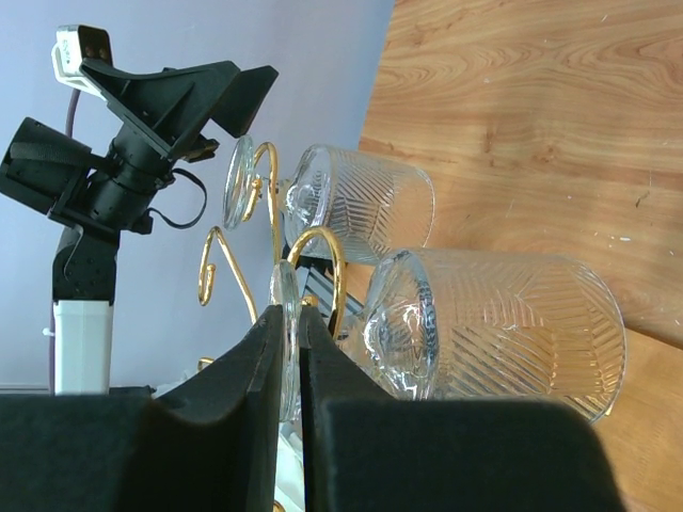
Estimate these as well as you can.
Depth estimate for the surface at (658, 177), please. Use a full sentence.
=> Looking through the camera, the surface at (658, 177) is about 15.5 in away.
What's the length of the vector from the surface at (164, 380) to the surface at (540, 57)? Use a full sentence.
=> The straight-line distance between the surface at (164, 380) and the surface at (540, 57) is 32.3 in.
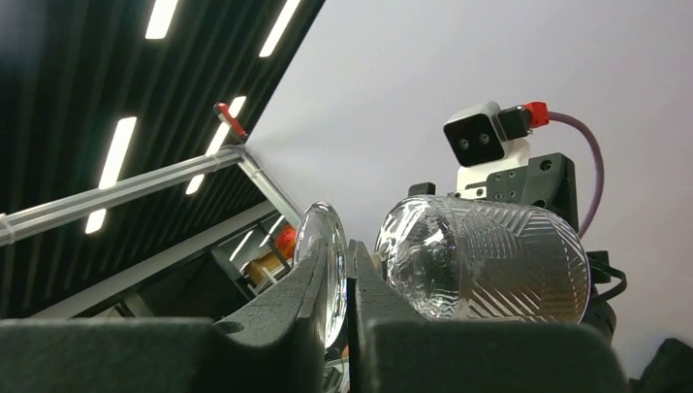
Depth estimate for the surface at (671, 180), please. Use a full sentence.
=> Looking through the camera, the surface at (671, 180) is about 22.9 in away.
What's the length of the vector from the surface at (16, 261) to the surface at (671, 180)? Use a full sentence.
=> The straight-line distance between the surface at (16, 261) and the surface at (671, 180) is 139.6 in.
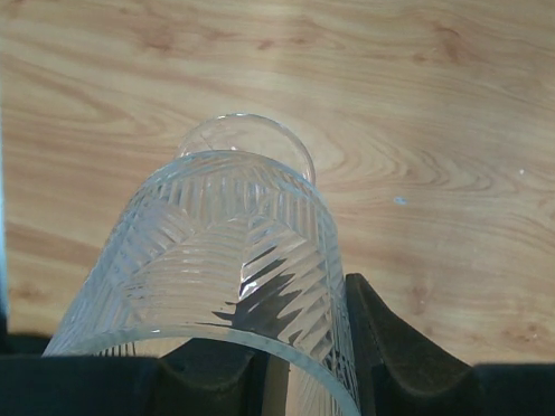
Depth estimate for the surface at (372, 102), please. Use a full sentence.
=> Looking through the camera, the surface at (372, 102) is about 12.1 in away.
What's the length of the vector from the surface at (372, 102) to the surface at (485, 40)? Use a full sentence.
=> The straight-line distance between the surface at (372, 102) and the surface at (485, 40) is 3.0 in.
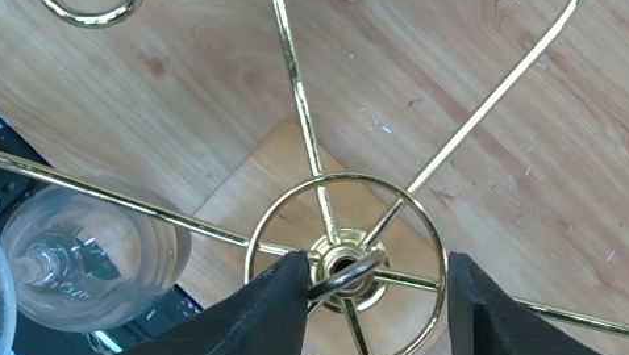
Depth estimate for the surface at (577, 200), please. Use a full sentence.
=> Looking through the camera, the surface at (577, 200) is about 18.6 in away.
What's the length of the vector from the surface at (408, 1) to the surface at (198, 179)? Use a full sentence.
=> The straight-line distance between the surface at (408, 1) and the surface at (198, 179) is 9.3 in.
